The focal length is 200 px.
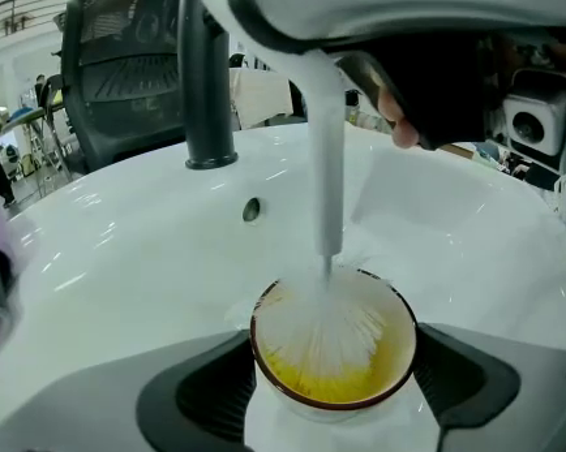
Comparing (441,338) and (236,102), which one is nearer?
(441,338)

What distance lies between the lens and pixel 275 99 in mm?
1870

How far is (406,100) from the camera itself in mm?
63

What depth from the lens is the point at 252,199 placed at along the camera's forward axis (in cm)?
14.7

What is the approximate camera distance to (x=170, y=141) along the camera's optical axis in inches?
22.63

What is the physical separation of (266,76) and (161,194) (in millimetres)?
2112

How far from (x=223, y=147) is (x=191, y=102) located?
1.77 inches

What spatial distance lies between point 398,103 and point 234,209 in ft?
0.376

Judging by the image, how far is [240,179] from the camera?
161mm

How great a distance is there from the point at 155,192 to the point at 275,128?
20.7cm

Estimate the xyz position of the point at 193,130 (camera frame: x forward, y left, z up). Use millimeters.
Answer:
(152, 74, 76)

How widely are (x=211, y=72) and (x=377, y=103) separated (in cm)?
12.6

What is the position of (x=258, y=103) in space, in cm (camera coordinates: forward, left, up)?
(171.2, 26.1, 112.9)

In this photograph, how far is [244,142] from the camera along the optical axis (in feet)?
0.744

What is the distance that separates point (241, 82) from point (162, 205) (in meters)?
1.845

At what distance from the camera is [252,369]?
97 millimetres

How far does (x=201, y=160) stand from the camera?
167 millimetres

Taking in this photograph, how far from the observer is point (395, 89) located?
6.1 centimetres

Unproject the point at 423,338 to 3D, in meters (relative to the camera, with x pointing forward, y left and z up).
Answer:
(0.076, -0.070, -0.059)
